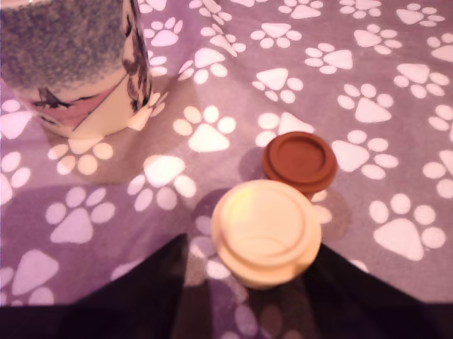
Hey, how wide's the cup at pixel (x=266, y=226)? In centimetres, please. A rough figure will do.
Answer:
Approx. 3 cm
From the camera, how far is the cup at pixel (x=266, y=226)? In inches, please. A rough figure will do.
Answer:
Approx. 4 in
